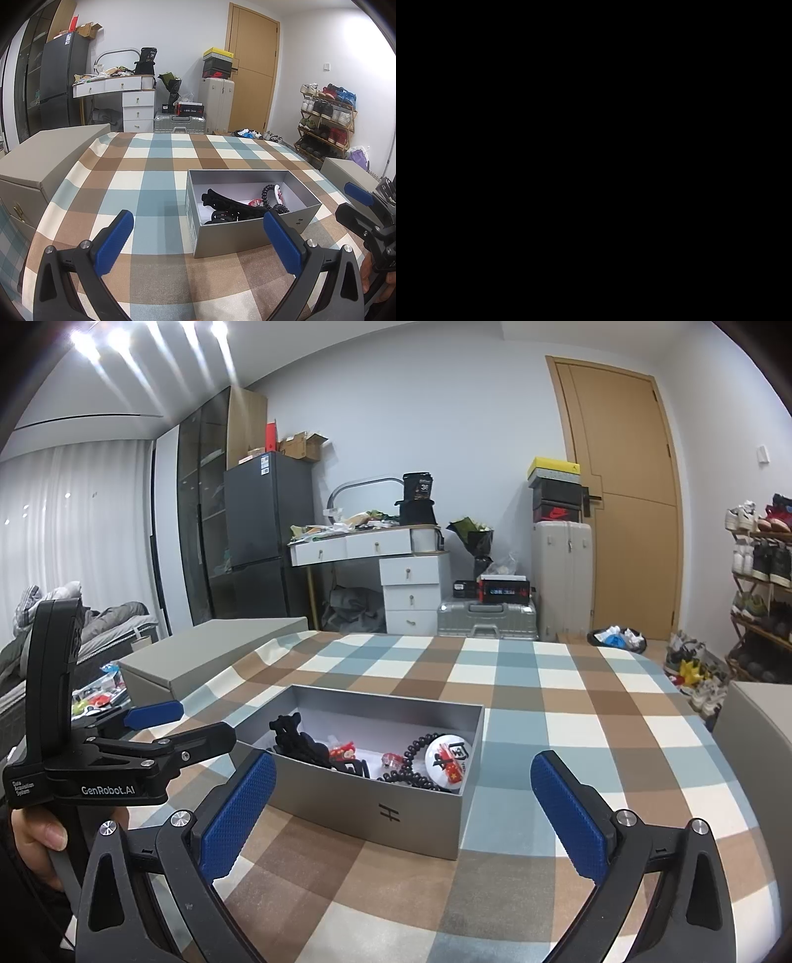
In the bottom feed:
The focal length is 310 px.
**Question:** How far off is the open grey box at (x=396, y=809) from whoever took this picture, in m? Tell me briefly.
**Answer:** The open grey box at (x=396, y=809) sits about 0.159 metres away.

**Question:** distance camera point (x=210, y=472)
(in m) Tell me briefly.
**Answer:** It's 1.758 metres away.

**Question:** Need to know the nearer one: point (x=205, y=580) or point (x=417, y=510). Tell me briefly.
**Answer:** The nearer one is point (x=417, y=510).

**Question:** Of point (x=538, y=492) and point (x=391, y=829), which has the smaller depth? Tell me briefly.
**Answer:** point (x=391, y=829)

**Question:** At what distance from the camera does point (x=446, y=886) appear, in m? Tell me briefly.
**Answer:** The camera is 0.147 metres from point (x=446, y=886).

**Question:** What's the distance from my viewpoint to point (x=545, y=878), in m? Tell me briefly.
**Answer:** Maybe 0.139 metres.

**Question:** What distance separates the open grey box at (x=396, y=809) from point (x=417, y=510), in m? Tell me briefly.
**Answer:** The distance is about 1.673 metres.

